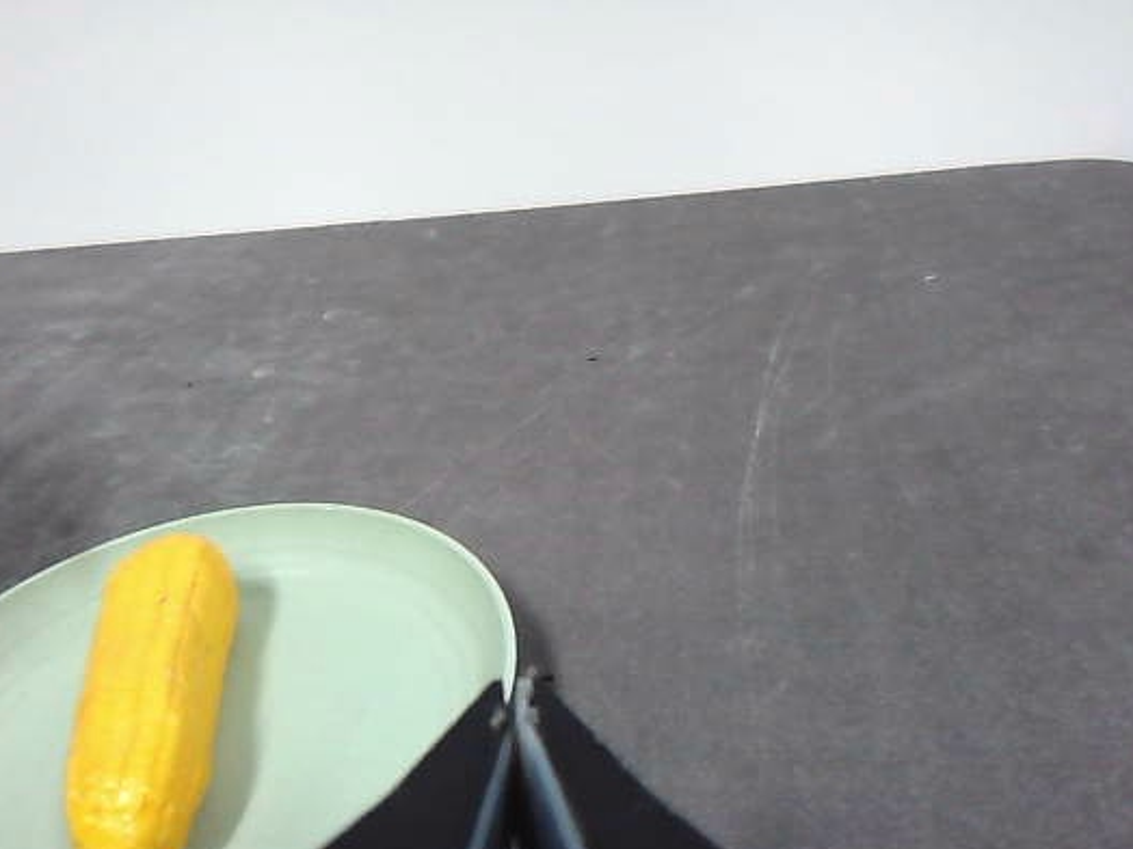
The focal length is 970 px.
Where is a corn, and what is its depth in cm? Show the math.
Position in the image: (165, 627)
Endpoints: (83, 693), (217, 715)
Apparent size = sqrt((217 - 83)**2 + (715 - 693)**2) = 136 px
Real size ~ 3.8 cm
Depth = focal length * real size / apparent size = 970 * 3.8 / 136 = 27.1 cm
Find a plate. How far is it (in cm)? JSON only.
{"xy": [377, 627], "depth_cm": 33.7}
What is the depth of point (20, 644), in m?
0.339
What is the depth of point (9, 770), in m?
0.301
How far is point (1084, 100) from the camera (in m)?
0.673
